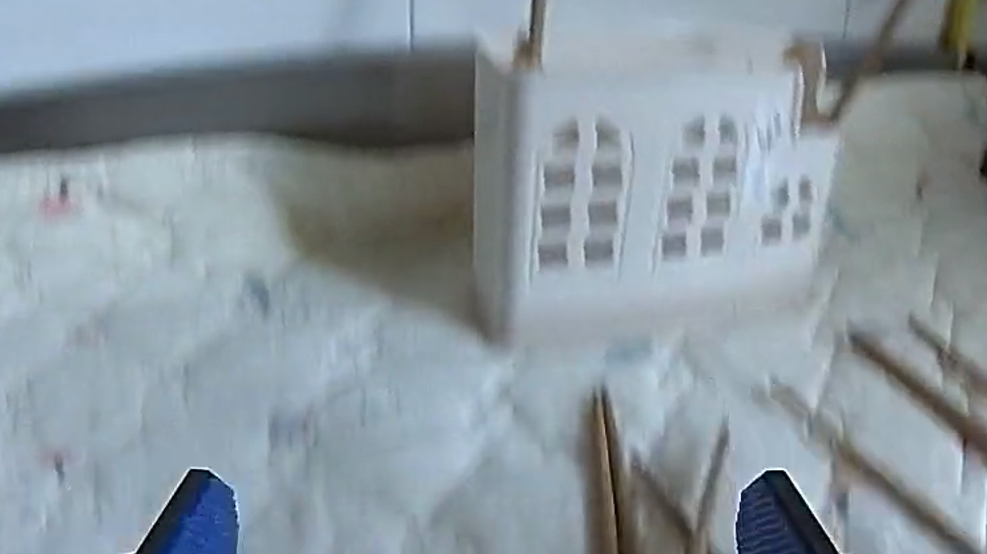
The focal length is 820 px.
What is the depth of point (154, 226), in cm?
44.4
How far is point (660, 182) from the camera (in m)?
0.373
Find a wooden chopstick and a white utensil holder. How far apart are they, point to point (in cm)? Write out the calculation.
Wooden chopstick: at (962, 364), depth ~ 39.2 cm
White utensil holder: at (645, 180), depth ~ 37.0 cm
Offset across the image ~ 20.8 cm
Depth offset = 39.2 - 37.0 = 2.2 cm
Total distance = sqrt(offset across the image**2 + depth offset**2) = sqrt(20.8**2 + 2.2**2) = 20.9 cm
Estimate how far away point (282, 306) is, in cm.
42.7
